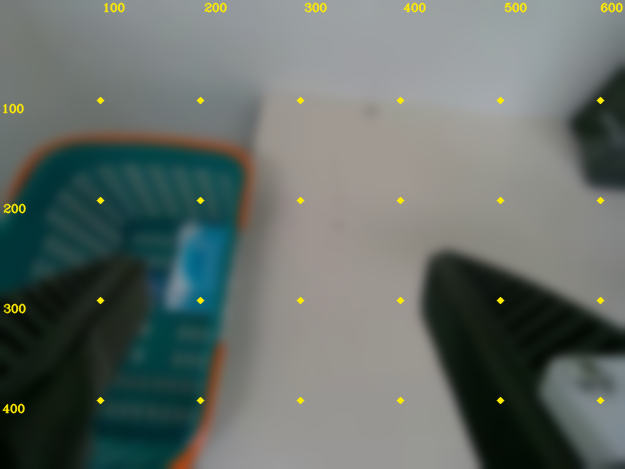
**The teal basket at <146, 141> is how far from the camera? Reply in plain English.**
The teal basket at <146, 141> has a depth from the camera of 0.496 m.

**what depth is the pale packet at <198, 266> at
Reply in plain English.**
The pale packet at <198, 266> appears at a camera distance of 0.566 m.

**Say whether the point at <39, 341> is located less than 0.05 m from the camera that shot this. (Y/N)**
N

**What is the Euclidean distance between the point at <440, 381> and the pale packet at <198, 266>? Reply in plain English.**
The estimated distance from the pale packet at <198, 266> to the point at <440, 381> is 0.362 m.

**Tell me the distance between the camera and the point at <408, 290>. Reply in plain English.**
The camera's distance to the point at <408, 290> comes out to 0.463 m.

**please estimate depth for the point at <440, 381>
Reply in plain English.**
Seen from the camera, the point at <440, 381> lies at a depth of 0.418 m.

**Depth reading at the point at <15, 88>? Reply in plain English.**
Measured from the camera, the point at <15, 88> is 0.554 m away.

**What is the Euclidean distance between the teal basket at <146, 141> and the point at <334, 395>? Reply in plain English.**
The real-world distance between the teal basket at <146, 141> and the point at <334, 395> is approximately 0.389 m.

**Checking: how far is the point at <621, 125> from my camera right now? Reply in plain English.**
The distance between the lens and the point at <621, 125> is 0.493 m.

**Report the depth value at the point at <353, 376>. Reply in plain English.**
Looking through the camera, the point at <353, 376> is about 0.417 m away.

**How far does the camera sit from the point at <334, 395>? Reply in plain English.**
The estimated depth of the point at <334, 395> from the camera is 0.408 m.

